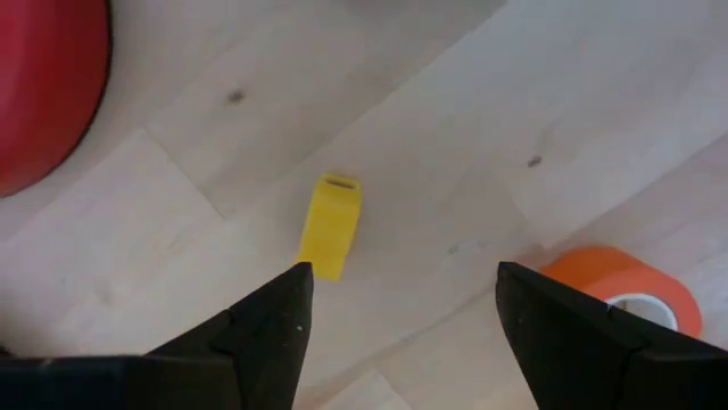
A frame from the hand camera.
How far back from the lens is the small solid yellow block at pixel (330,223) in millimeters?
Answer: The camera is 122 millimetres from the small solid yellow block at pixel (330,223).
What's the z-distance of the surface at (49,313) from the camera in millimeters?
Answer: 150 millimetres, roughly.
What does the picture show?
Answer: Two dark gripper fingers are over a pale wood-look surface with a small yellow block, an orange roll that looks like tape, and part of a rounded red object.
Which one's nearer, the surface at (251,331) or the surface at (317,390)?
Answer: That's the surface at (251,331).
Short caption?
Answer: Gripper above a small yellow block
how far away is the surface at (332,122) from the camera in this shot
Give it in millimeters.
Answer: The surface at (332,122) sits about 135 millimetres away.
